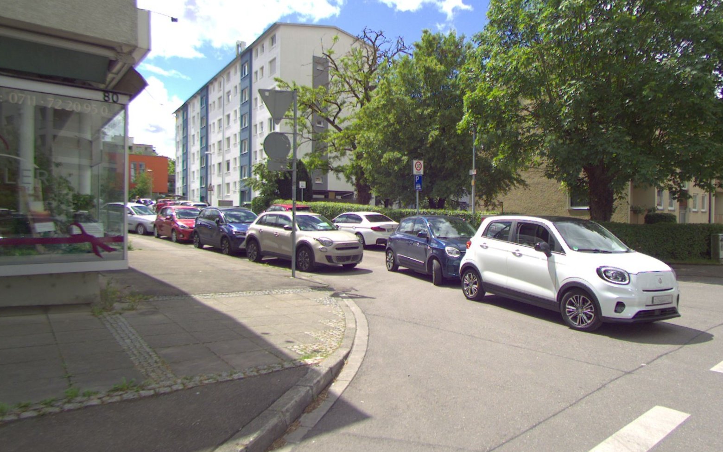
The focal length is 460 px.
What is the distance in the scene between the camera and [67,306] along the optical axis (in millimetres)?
6276

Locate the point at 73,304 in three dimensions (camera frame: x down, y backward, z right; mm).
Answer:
(1027, -6428, -3928)

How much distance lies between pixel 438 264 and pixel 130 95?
6703mm

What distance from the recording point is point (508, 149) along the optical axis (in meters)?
20.6

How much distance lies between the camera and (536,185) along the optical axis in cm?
2834

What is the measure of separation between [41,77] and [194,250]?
10.0 metres

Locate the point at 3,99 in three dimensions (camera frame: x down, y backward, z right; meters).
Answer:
(-1.45, -5.58, -4.24)

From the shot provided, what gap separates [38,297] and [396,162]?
19.1m

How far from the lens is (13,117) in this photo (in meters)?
10.2

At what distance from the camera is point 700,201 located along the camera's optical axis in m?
31.7

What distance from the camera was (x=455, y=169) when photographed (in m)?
23.2

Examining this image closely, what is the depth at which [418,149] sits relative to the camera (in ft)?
77.3

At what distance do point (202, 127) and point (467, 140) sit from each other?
49.1 m

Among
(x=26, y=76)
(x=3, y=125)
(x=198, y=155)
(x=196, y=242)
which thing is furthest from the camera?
(x=198, y=155)

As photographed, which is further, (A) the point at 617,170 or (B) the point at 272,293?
(A) the point at 617,170

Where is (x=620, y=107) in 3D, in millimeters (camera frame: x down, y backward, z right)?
(-3669, -14487, 8318)

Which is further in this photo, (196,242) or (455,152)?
(455,152)

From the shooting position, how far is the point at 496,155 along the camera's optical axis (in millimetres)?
20760

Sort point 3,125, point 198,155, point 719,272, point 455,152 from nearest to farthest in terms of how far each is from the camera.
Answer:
point 3,125 < point 719,272 < point 455,152 < point 198,155

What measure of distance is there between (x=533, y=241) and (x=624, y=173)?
484 inches

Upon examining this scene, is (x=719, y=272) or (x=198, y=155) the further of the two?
(x=198, y=155)

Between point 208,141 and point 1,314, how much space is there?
5903 cm

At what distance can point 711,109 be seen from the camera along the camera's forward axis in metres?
13.2
